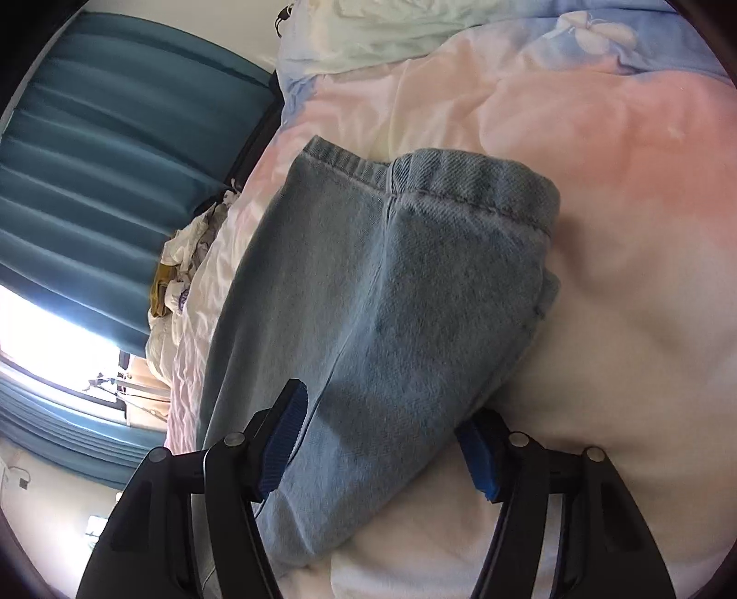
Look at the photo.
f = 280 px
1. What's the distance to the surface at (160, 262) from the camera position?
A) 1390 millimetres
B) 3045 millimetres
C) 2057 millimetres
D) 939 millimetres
D
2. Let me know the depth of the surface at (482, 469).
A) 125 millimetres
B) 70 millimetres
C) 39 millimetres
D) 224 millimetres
B
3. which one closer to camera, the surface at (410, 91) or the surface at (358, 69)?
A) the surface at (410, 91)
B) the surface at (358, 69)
A
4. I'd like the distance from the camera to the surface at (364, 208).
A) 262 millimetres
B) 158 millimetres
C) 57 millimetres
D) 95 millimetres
B
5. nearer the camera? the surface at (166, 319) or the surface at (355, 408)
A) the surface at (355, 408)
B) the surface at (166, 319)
A
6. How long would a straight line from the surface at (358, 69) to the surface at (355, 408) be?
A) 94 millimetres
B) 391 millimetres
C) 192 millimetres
B
